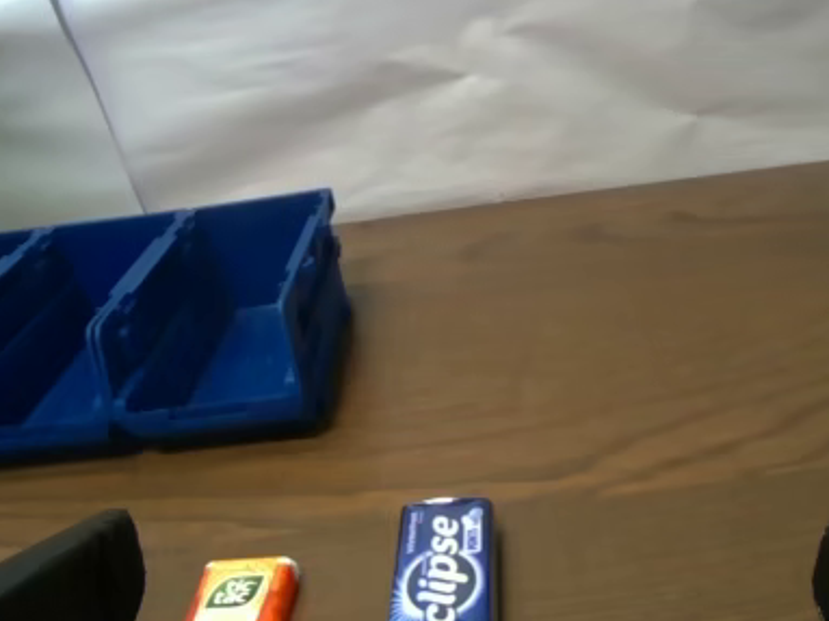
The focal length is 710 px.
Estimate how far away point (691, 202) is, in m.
0.579
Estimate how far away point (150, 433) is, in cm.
36.7
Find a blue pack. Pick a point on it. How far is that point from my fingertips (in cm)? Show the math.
Where the fingertips would meet: at (487, 514), depth ≈ 9.9 cm
Blue pack: at (442, 593), depth ≈ 26.3 cm
Forward = object depth - fingertip depth = 26.3 - 9.9 = 16.4 cm
Right of the fingertips ≈ -1.6 cm
Down from the fingertips ≈ 8.0 cm
Distance = sqrt(forward^2 + right^2 + down^2) = sqrt(16.4^2 + (-1.6)^2 + 8.0^2) = 18.3 cm
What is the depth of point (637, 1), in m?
0.543
